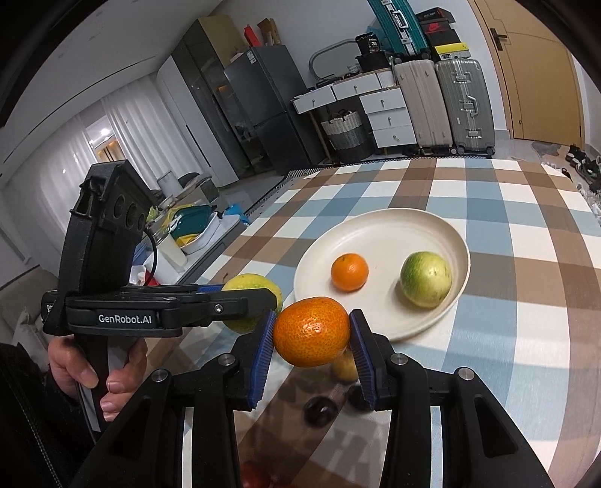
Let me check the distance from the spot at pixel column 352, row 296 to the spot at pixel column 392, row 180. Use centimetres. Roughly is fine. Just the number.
31
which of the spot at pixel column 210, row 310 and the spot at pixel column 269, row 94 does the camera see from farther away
spot at pixel column 269, row 94
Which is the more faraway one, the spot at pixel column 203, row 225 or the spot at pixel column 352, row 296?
spot at pixel column 203, row 225
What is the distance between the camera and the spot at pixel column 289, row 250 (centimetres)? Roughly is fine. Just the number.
39
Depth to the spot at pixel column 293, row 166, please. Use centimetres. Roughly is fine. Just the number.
254
